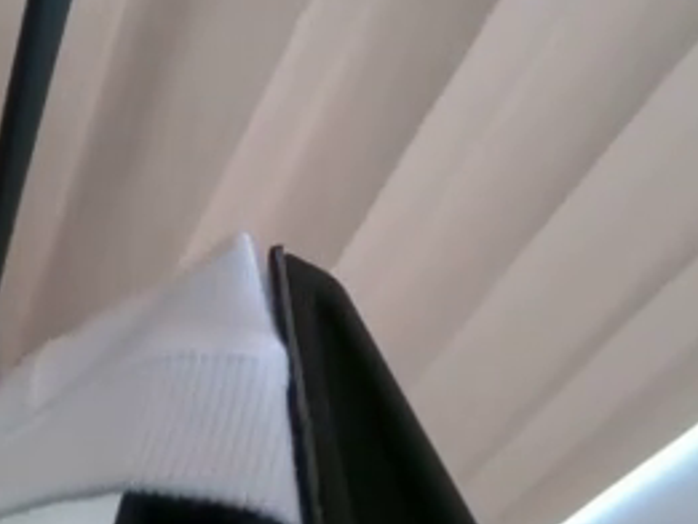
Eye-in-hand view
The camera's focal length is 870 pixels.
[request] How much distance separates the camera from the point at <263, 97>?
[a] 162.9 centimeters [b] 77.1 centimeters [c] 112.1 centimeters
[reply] [b] 77.1 centimeters
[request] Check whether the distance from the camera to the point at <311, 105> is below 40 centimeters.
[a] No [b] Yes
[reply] [a] No
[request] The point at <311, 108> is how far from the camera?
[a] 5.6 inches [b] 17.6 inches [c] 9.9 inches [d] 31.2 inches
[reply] [d] 31.2 inches
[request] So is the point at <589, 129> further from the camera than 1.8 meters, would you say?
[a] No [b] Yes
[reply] [a] No
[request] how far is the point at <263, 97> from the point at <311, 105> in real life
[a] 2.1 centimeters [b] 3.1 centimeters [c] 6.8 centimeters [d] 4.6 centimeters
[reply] [d] 4.6 centimeters
